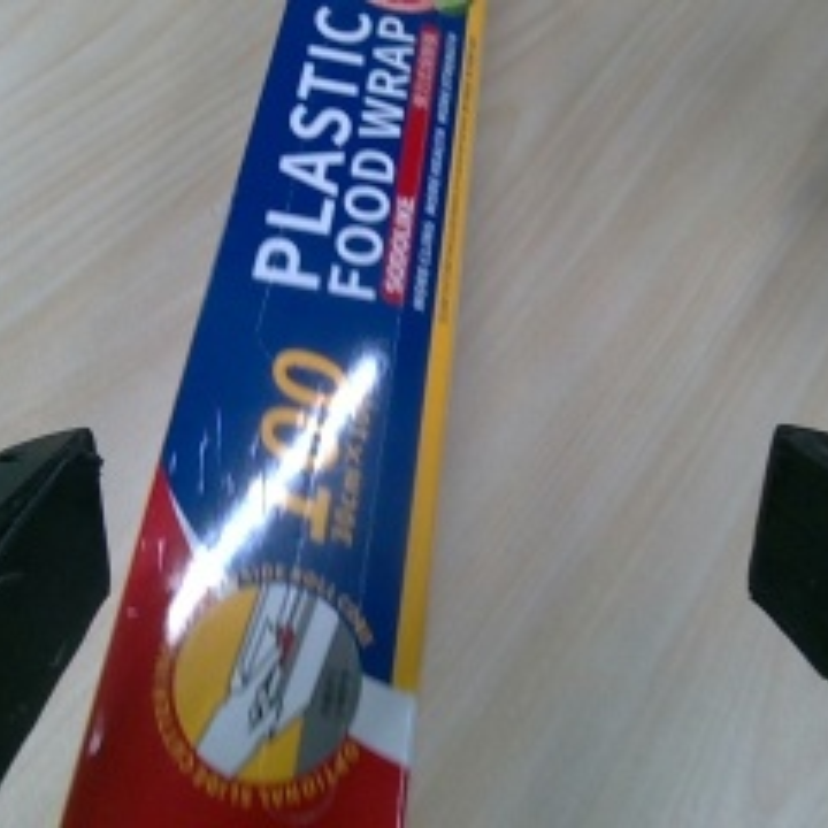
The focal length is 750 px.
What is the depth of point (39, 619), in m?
0.079
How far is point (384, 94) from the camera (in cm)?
17.5
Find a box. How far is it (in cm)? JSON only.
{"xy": [315, 450], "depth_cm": 13.8}
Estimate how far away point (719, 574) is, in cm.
20.2
